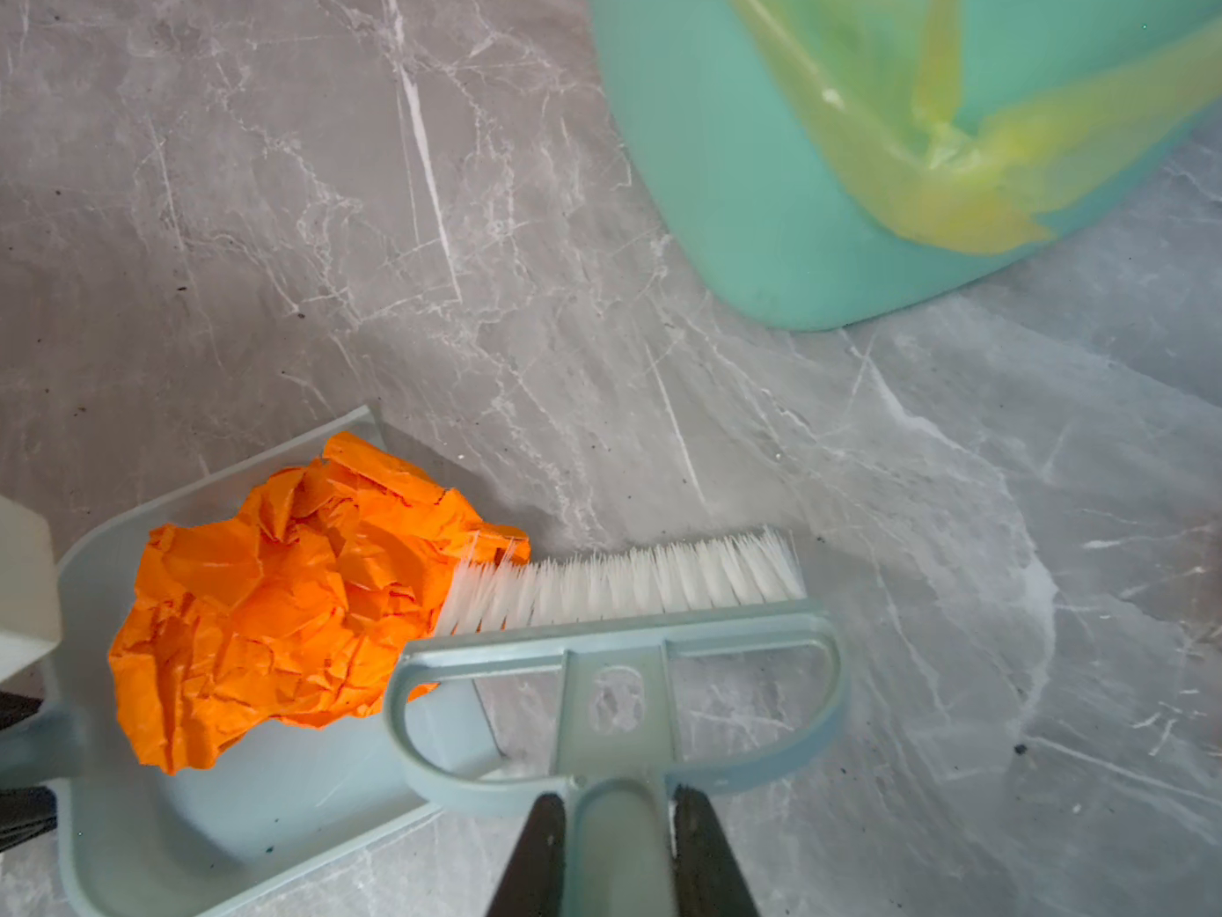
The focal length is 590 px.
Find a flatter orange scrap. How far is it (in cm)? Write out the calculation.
Position in the image: (285, 598)
Edge pixels: (251, 493), (367, 714)
Apparent size = √((367 − 251)² + (714 − 493)²) = 250 px
True size ≈ 7.7 cm
Distance from the camera = focal length × true size / apparent size = 590 × 7.7 / 250 = 18.2 cm
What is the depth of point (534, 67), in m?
0.282
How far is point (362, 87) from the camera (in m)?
0.288
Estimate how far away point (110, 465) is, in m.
0.231
